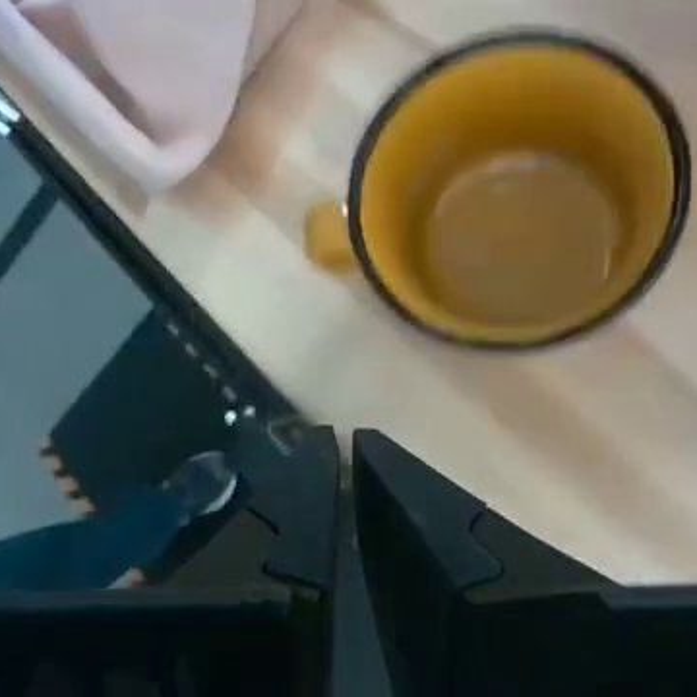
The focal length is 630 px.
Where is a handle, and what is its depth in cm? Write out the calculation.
Location: (330, 250)
Opposite edges: (320, 203), (334, 272)
Span in the image = √((334 − 320)² + (272 − 203)²) = 70 px
Real span ≈ 2.9 cm
Depth = focal length × real span / span in the image = 630 × 2.9 / 70 = 26.1 cm
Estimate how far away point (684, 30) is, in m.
0.28
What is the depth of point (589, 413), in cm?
28.3
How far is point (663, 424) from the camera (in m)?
0.27
